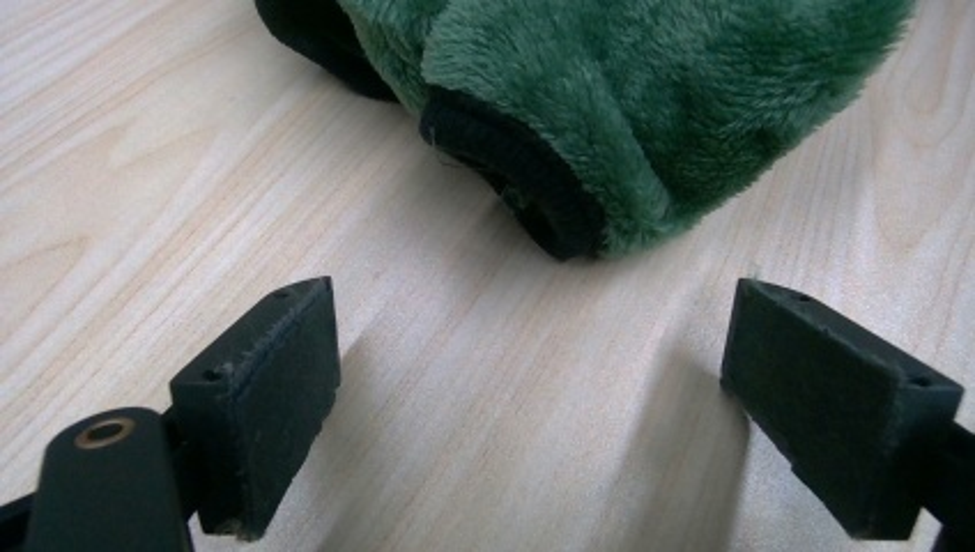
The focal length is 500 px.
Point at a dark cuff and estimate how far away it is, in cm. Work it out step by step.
Pixel: (465, 129)
Endpoints: (431, 91), (600, 247)
Size in pixels = sqrt((600 - 431)^2 + (247 - 91)^2) = 230 px
Physical size ≈ 4.1 cm
Distance = focal length * physical size / size in pixels = 500 * 4.1 / 230 = 8.9 cm
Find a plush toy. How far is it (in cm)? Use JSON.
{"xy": [622, 106], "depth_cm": 8.9}
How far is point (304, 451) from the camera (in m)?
0.075
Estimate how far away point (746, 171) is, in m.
0.094
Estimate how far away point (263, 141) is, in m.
0.134
